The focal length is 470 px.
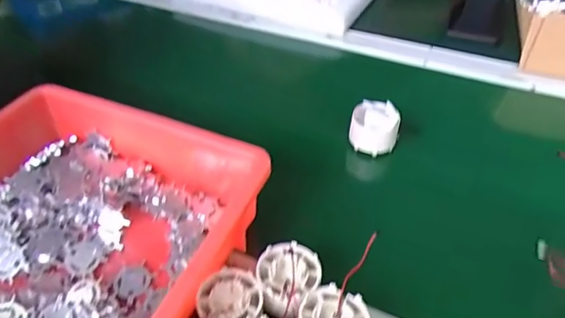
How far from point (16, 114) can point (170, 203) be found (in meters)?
0.207

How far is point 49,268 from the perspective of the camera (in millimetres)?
412

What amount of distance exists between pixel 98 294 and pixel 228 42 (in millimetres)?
609

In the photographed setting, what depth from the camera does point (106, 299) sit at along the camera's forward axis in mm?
375

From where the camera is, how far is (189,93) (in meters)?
0.963

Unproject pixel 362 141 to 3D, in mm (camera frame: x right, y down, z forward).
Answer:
(89, -19, 538)

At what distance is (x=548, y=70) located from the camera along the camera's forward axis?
65.3 centimetres

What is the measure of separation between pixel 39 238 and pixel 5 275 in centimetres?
4.6

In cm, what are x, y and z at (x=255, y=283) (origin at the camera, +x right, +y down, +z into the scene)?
(-2.2, 10.0, 37.1)

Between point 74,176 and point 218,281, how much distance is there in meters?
0.206

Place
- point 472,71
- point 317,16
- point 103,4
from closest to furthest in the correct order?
point 472,71 → point 317,16 → point 103,4

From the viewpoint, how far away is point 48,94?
49.1 cm

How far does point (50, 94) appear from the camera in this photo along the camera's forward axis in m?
0.495

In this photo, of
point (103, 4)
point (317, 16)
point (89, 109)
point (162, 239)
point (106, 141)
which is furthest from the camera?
point (103, 4)

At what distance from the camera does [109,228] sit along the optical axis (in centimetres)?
43.9

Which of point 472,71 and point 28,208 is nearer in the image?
point 28,208

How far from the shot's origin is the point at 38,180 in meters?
0.462

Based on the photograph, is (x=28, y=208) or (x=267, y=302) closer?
(x=267, y=302)

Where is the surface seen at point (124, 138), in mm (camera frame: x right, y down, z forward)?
(-171, -22, 498)

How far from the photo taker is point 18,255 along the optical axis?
41.4 centimetres

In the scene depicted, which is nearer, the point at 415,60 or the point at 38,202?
the point at 38,202

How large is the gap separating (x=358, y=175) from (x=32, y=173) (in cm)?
36.4

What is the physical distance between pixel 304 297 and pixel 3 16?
756 millimetres
